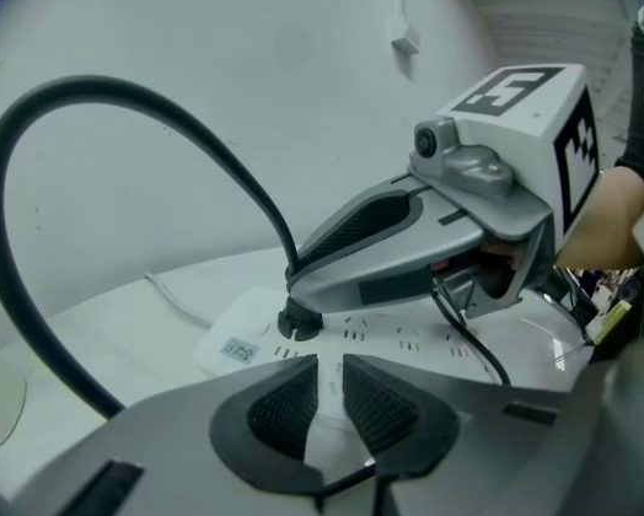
For this image, determine the depth of point 256,141. In mm, please.
Answer:
~280 millimeters
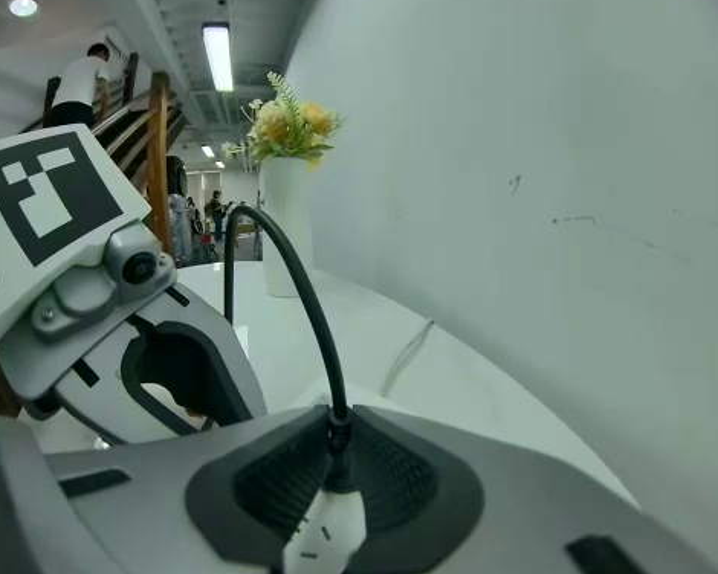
For this image, determine the depth of point 338,234. In mm, please.
Answer:
~748 millimeters
